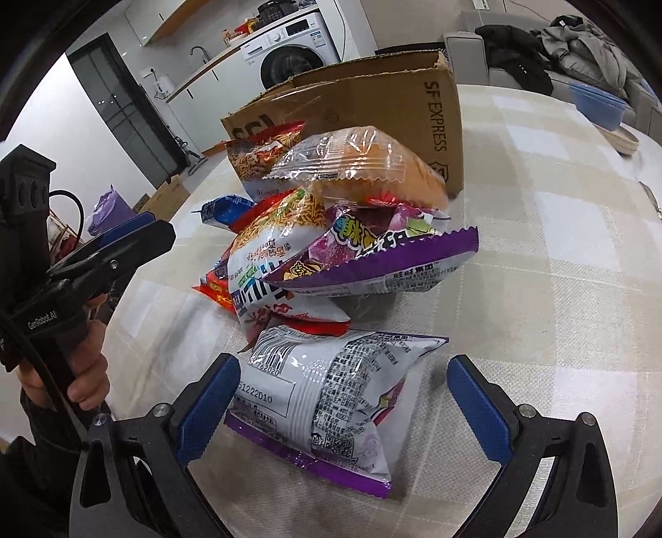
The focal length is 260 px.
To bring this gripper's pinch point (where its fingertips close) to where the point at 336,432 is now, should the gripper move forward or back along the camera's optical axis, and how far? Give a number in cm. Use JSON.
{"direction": "back", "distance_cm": 3.5}

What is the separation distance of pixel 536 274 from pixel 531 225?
4.9cm

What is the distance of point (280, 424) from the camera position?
101 millimetres

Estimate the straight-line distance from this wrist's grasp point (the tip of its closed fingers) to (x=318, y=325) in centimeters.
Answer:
2.2

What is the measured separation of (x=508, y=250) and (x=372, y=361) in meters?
0.135

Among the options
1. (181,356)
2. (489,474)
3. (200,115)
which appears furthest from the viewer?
(200,115)

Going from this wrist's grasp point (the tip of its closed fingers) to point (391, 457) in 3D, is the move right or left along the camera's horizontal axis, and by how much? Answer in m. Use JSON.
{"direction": "right", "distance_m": 0.027}

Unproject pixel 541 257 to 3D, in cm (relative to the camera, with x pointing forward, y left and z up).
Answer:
(14.5, -14.9, 2.1)

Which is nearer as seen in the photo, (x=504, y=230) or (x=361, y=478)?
(x=361, y=478)

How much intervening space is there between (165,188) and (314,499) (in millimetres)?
1792

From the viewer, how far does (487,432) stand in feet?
0.219

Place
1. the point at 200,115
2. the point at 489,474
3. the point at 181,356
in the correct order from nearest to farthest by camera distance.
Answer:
1. the point at 489,474
2. the point at 181,356
3. the point at 200,115

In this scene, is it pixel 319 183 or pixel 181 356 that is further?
pixel 181 356

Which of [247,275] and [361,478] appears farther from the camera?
[247,275]

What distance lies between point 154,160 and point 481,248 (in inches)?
123.49

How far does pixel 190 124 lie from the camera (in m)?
1.994

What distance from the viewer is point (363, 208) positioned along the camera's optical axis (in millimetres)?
129

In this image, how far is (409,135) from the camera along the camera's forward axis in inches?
6.33

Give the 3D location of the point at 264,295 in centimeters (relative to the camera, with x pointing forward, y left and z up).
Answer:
(13.7, 4.3, -0.5)

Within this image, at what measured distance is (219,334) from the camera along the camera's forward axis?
0.652 ft

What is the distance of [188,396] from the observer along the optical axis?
71 millimetres

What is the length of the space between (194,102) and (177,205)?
1423 mm

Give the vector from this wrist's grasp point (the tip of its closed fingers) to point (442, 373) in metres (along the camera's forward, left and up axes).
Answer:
(0.003, -0.057, -0.014)

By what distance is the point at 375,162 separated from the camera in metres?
0.092

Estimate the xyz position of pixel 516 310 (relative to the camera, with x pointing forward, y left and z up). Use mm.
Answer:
(135, -113, -16)

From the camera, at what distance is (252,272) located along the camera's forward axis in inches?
5.63

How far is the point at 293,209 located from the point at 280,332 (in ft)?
0.239
